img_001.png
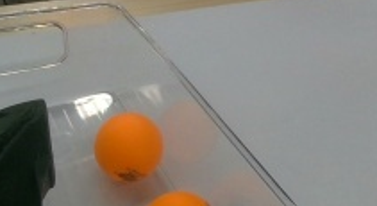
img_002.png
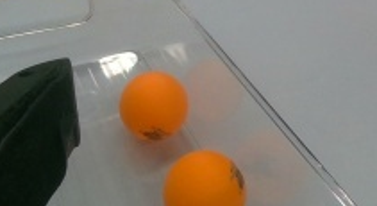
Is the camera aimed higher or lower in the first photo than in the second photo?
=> higher
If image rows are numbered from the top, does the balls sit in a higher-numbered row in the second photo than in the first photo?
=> no
